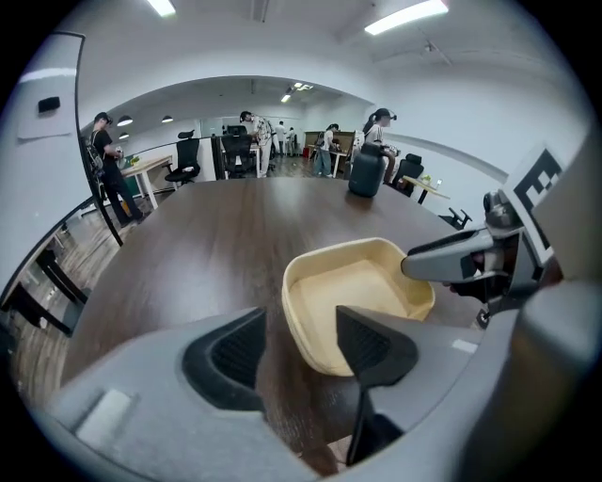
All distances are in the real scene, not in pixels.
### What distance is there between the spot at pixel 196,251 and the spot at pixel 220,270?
7.7 cm

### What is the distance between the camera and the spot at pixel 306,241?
29.1 cm

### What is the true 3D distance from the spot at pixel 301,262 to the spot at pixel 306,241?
16.2 cm

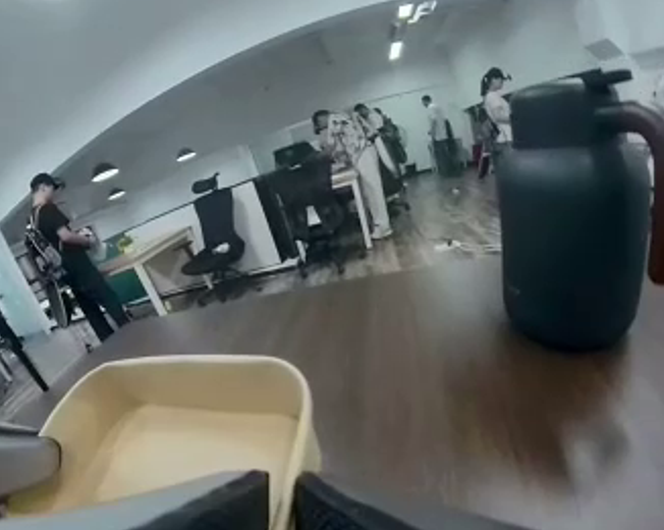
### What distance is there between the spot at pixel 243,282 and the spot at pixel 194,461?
318.6 cm

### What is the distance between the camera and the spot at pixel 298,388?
12.8 cm

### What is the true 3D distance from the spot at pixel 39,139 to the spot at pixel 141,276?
254.8 cm

